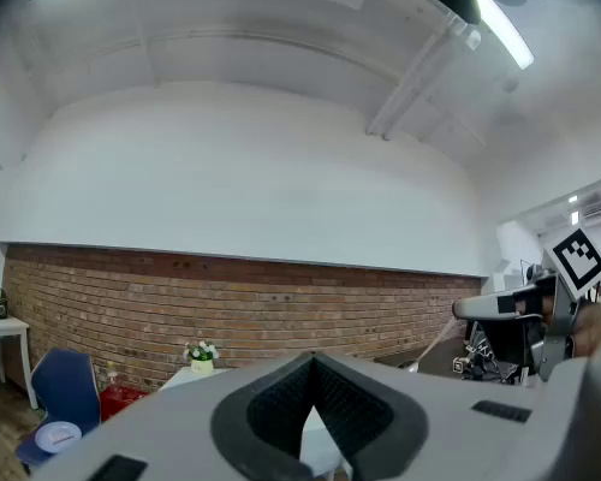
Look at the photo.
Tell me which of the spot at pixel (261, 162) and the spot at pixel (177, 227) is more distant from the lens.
The spot at pixel (261, 162).
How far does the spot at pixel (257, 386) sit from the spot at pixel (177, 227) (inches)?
44.2 in.
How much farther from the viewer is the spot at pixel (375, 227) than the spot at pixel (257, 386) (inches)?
47.0 in.
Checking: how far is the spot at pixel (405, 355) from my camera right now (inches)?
42.9 in.
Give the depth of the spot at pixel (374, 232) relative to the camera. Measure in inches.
48.8 in.
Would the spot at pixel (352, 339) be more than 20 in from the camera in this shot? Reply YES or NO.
YES.
